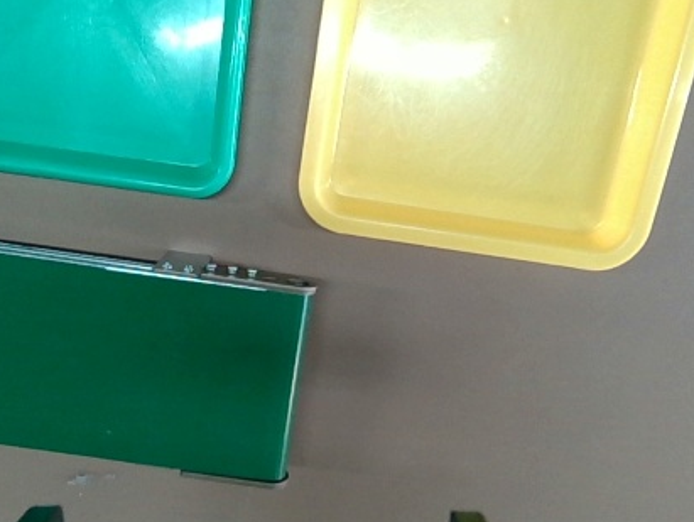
From the lens, pixel x=149, y=173 is about 48.8 cm away.
The distance from pixel x=149, y=173 to pixel x=257, y=78 is 10.8 cm.
Along the camera's viewing axis, pixel x=645, y=296 is 53.9 cm out.
Pixel x=257, y=78 has a depth from the camera of 49.0 cm.
From pixel x=252, y=352 to pixel x=168, y=490 it is 19.0 cm.
